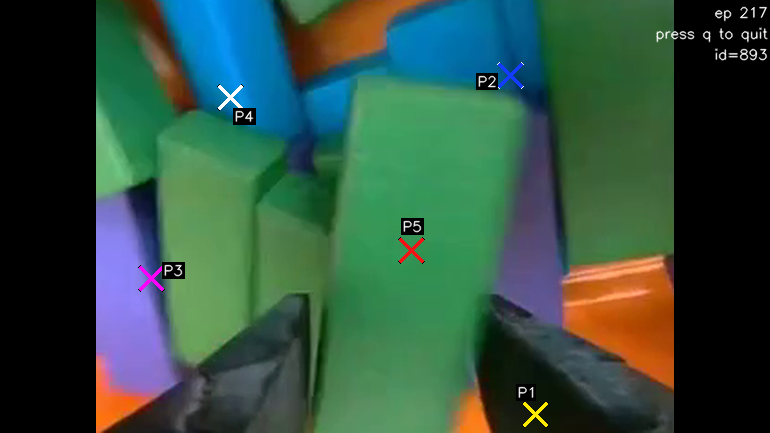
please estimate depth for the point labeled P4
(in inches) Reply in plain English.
The point labeled P4 has a depth from the camera of 5.0 inches.
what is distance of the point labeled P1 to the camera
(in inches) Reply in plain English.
From the lens, the point labeled P1 is about 3.1 inches away.
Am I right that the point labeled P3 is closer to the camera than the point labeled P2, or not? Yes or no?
no
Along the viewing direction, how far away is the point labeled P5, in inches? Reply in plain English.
The z-distance from the camera to the point labeled P5 is 3.7 inches.
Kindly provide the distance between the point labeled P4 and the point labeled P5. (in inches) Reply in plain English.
The estimated distance from the point labeled P5 to the point labeled P4 is 2.4 inches.
